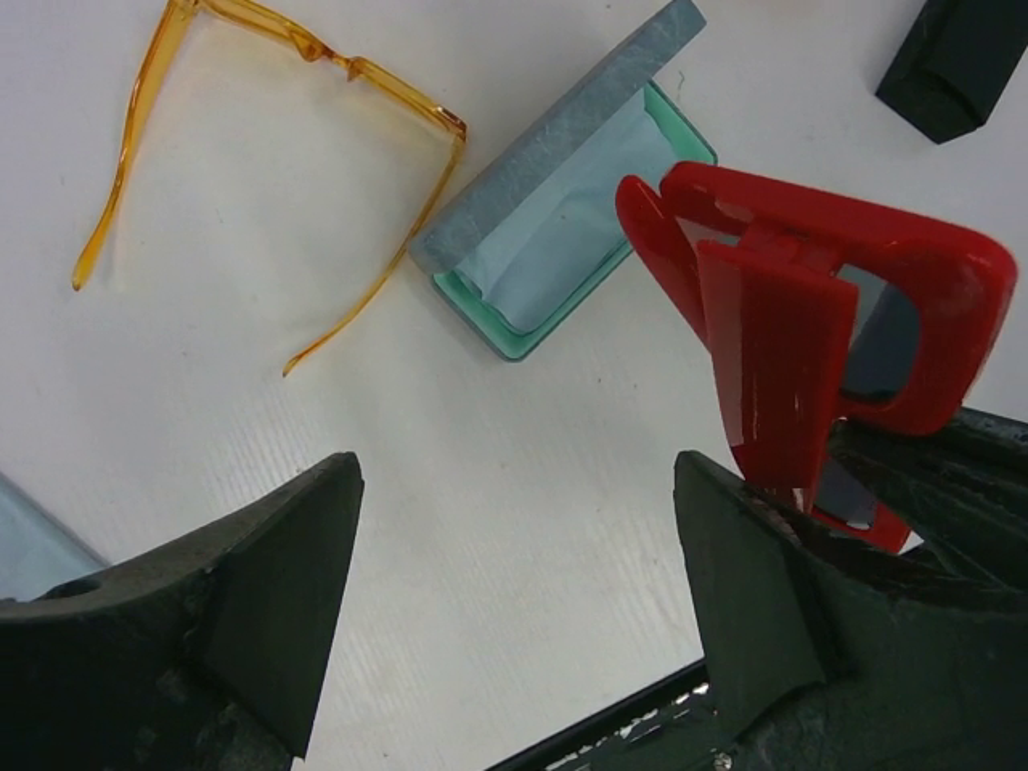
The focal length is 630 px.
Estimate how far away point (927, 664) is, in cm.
5.5
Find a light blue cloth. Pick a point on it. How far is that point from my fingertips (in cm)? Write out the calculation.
Where the fingertips would meet: pixel (513, 465), depth: about 14.9 cm
Light blue cloth: pixel (558, 236), depth: about 33.6 cm
Ahead = object depth - fingertip depth = 33.6 - 14.9 = 18.7 cm
Right of the fingertips: about 2.1 cm
Down from the fingertips: about -9.8 cm
Straight-line distance = sqrt(ahead^2 + right^2 + down^2) = sqrt(18.7^2 + 2.1^2 + (-9.8)^2) = 21.2 cm
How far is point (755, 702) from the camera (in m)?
0.096
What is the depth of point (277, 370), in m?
0.318
